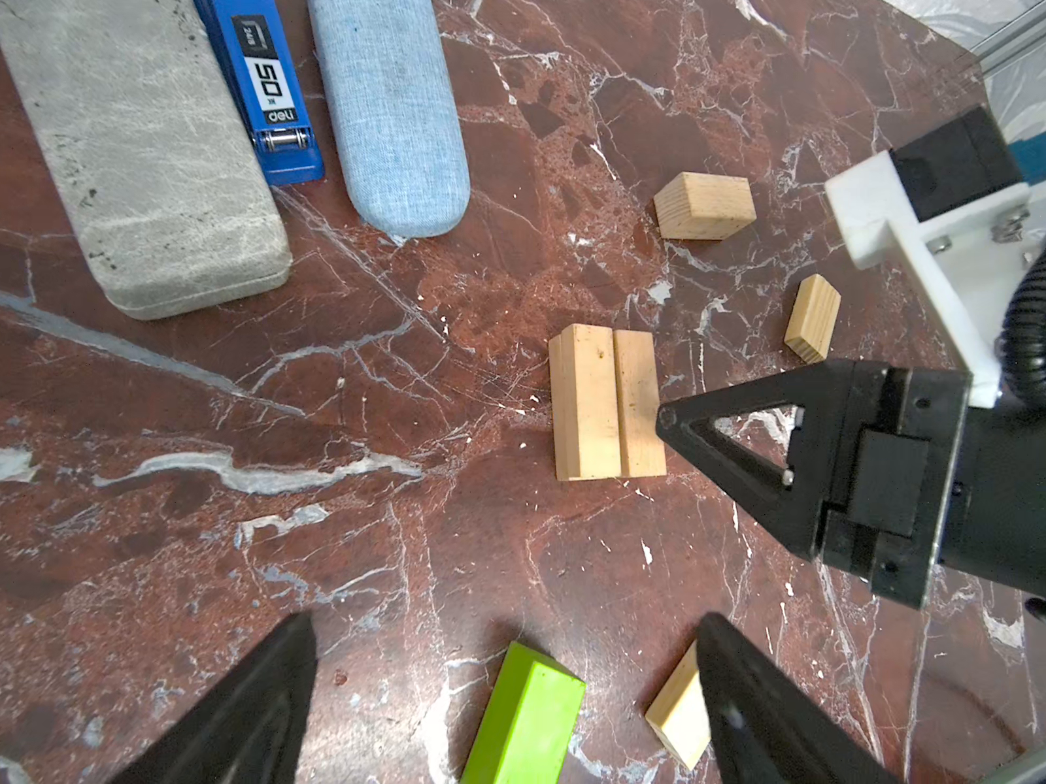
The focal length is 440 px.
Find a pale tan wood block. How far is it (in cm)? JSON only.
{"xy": [703, 205], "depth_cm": 28.6}
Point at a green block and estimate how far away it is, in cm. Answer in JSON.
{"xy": [520, 749], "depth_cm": 18.8}
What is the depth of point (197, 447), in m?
0.186
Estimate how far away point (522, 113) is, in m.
0.280
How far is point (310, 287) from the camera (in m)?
0.214
